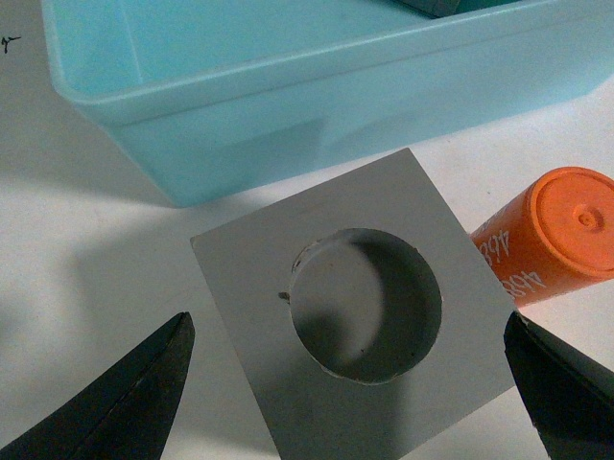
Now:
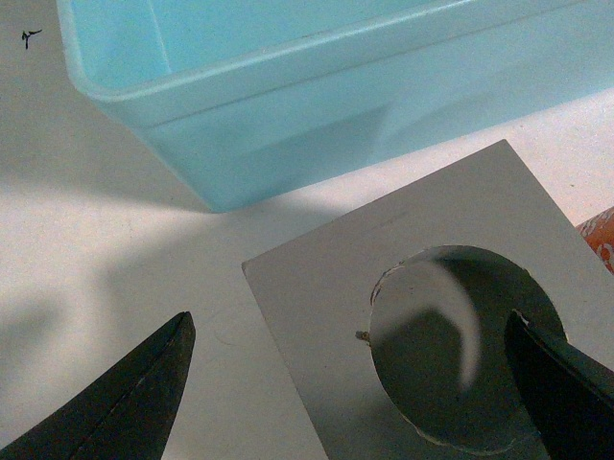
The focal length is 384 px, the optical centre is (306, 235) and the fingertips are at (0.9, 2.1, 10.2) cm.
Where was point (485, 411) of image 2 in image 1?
[380, 356]
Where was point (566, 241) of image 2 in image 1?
[449, 228]
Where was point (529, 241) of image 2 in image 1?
[420, 227]
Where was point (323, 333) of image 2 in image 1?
[253, 293]
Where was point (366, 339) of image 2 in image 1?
[286, 298]
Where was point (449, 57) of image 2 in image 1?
[373, 81]
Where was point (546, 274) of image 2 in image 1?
[432, 253]
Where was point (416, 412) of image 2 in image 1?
[324, 355]
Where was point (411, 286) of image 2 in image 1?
[330, 261]
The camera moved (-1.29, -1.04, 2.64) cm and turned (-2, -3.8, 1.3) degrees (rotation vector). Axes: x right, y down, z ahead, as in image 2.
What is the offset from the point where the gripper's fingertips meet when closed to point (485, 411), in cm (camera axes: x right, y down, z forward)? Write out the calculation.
Same point in image 1: (380, 356)
Lens distortion: small
Without the rotation = (380, 356) rotated by (2, 3.8, -1.3) degrees = (408, 341)
Shift in x = 408 - 485 = -77 px
Pixels from centre = 408 - 306 = 102 px
Depth = (focal length · move right - pixels from centre · move ahead) / shift = (384 · (-1.29) - 102 · 2.64) / (-77) = (-495.36 - 269.28) / (-77) = -764.64 / (-77) = 9.9 cm
Right of the camera = (x - centre x) · depth / focal length = (485 - 306) · 9.9 / 384 = 4.6 cm
Down from the camera = (y - centre y) · depth / focal length = (411 - 235) · 9.9 / 384 = 4.5 cm
Offset = (right, down, depth) - fingertips = (4.6, 4.5, 9.9) - (0.9, 2.1, 10.2) = (3.7, 2.4, -0.3) cm
Would closing now pinch that exact spot? no
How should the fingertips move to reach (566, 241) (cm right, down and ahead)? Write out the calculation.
Same point in image 1: (449, 228)
Lens distortion: small
Without the rotation = (449, 228) rotated by (2, 3.8, -1.3) degrees = (479, 211)
Shift in x = 479 - 566 = -87 px
Pixels from centre = 479 - 306 = 173 px
Depth = (focal length · move right - pixels from centre · move ahead) / shift = (384 · (-1.29) - 173 · 2.64) / (-87) = (-495.36 - 456.72) / (-87) = -952.08 / (-87) = 10.9 cm
Right of the camera = (x - centre x) · depth / focal length = (566 - 306) · 10.9 / 384 = 7.4 cm
Down from the camera = (y - centre y) · depth / focal length = (241 - 235) · 10.9 / 384 = 0.2 cm
Offset = (right, down, depth) - fingertips = (7.4, 0.2, 10.9) - (0.9, 2.1, 10.2) = (6.5, -1.9, 0.7) cm
Would closing now pinch that exact spot? no
